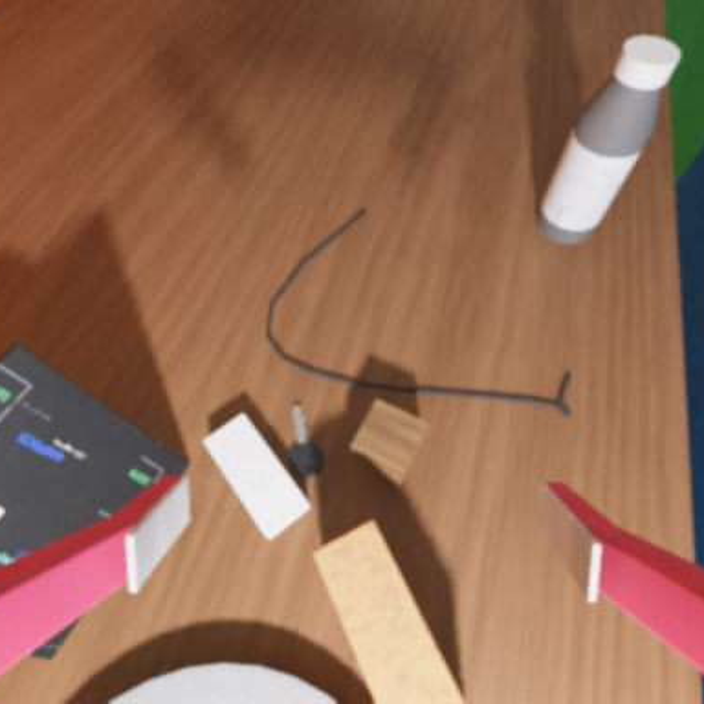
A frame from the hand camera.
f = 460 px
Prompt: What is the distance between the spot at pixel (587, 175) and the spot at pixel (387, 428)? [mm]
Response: ~219 mm

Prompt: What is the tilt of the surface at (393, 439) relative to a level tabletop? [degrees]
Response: ~0°

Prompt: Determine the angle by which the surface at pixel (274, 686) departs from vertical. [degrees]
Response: ~76°

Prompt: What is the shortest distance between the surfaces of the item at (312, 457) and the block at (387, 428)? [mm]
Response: ~17 mm

